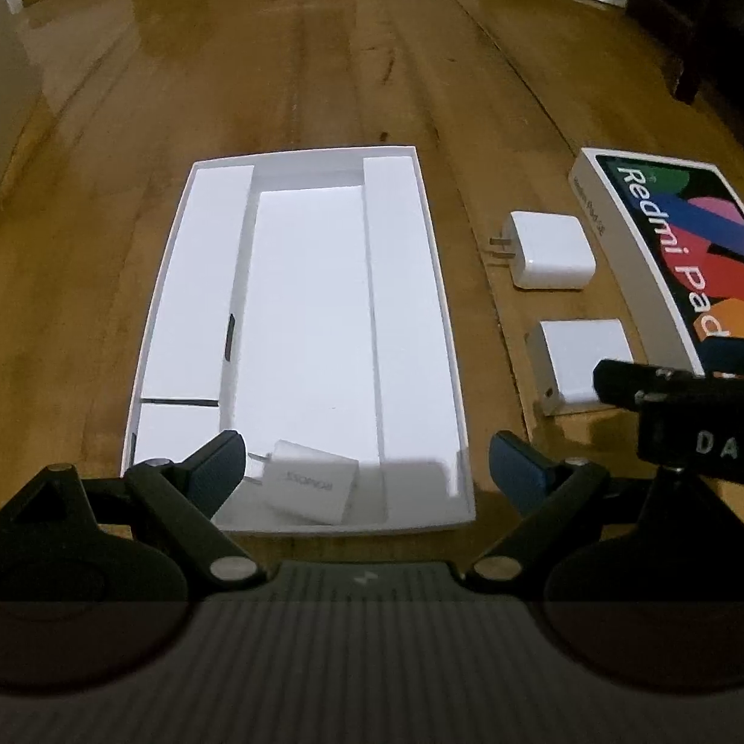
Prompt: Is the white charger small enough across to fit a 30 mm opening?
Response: no

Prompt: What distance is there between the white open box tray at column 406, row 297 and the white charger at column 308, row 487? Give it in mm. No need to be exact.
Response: ~113 mm

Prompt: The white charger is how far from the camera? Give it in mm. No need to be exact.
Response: ~198 mm

